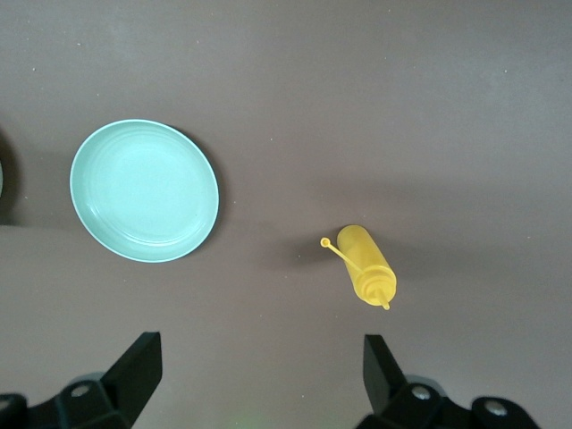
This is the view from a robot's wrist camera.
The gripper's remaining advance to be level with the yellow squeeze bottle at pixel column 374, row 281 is 20 cm.
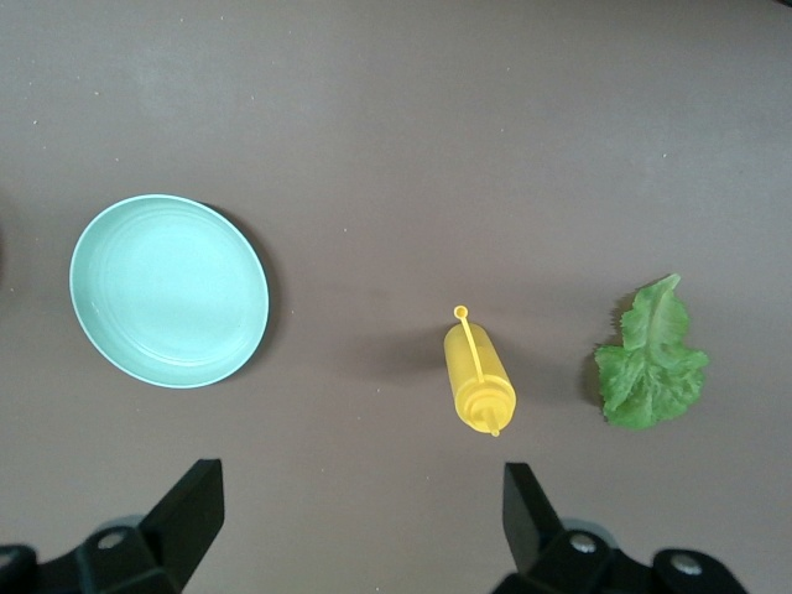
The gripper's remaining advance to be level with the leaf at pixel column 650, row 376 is 33 cm.
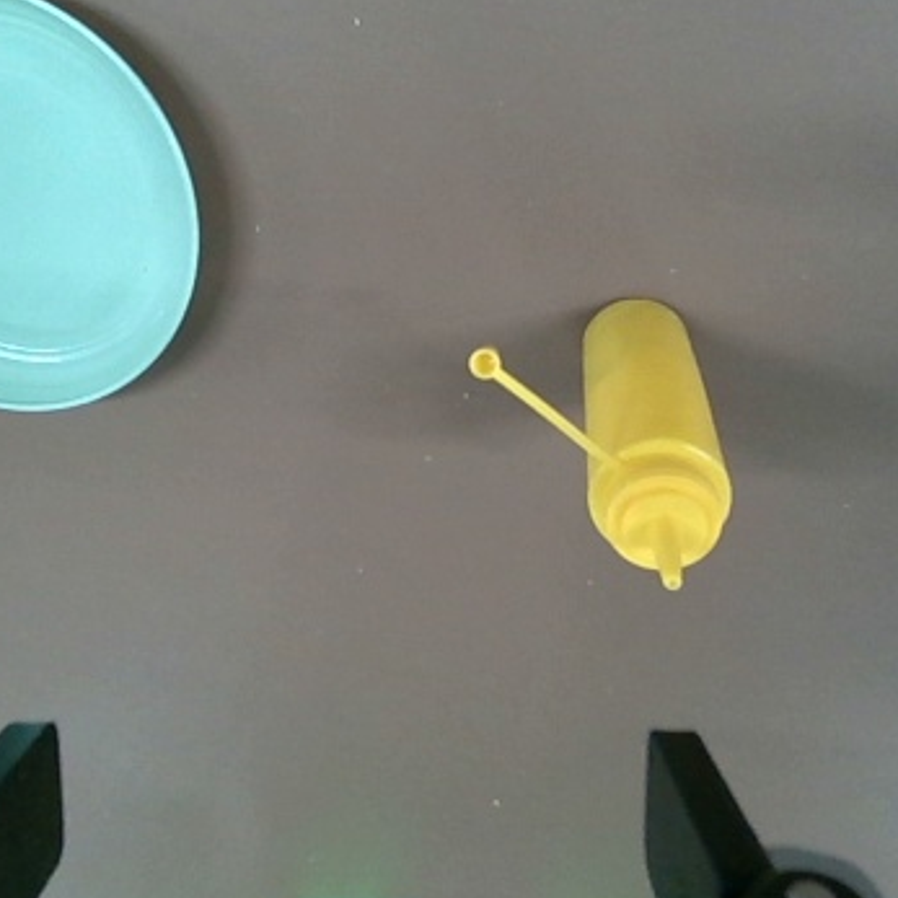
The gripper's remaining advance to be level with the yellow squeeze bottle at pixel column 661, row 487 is 16 cm.
